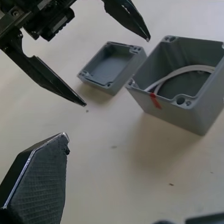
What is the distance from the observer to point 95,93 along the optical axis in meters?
0.329

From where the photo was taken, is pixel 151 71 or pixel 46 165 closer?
pixel 46 165

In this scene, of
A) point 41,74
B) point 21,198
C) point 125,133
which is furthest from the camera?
point 125,133

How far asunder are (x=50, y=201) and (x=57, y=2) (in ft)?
0.574

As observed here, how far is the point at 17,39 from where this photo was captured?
0.193 meters

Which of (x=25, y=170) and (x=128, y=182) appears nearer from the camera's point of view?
(x=25, y=170)

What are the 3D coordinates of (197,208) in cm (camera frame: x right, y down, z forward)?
(6.3, 7.1, 17.2)

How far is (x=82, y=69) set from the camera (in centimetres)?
34.6

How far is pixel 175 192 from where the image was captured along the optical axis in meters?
0.187

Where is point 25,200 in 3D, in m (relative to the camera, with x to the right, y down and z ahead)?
(-0.025, 0.026, 0.071)

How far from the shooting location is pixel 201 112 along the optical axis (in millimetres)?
192

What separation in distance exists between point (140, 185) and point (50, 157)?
0.133 metres

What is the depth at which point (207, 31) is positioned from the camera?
0.271 meters

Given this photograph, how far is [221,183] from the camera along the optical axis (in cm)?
17.5

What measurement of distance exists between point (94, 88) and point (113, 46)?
71mm

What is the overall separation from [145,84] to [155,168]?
0.088 m

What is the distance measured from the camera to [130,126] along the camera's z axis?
0.261m
